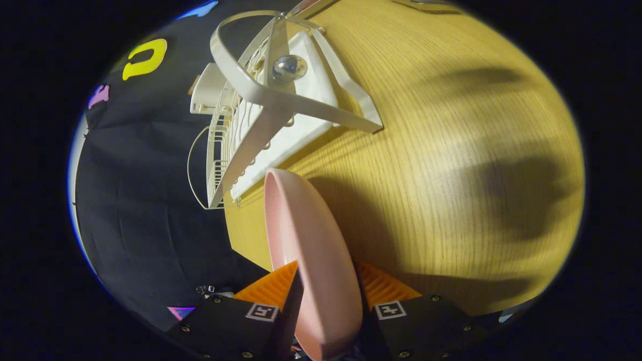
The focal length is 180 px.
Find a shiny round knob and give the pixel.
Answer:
(289,67)

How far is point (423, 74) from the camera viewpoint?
89mm

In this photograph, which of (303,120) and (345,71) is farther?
(303,120)

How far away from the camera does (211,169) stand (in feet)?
1.202

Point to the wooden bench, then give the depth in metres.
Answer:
(437, 168), 0.090 metres

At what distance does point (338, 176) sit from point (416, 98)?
0.100 metres

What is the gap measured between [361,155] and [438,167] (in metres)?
0.063

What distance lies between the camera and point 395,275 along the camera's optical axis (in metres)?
0.109

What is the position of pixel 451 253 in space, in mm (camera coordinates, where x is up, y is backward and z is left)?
(-50, -78, -81)

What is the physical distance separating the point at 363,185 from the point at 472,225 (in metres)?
0.088

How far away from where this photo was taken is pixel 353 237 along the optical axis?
142 mm

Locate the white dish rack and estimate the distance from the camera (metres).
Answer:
(279, 114), 0.079 metres

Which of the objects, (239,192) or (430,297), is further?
(239,192)

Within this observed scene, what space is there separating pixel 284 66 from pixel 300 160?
0.469 ft

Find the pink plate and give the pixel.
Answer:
(308, 249)

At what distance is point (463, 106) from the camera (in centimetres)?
7.2

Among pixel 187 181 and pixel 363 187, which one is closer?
pixel 363 187

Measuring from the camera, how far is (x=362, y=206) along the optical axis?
0.447 feet

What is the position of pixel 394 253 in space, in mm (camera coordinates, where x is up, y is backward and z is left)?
(-61, -112, -53)

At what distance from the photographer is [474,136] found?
0.070 meters

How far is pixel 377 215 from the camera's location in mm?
125
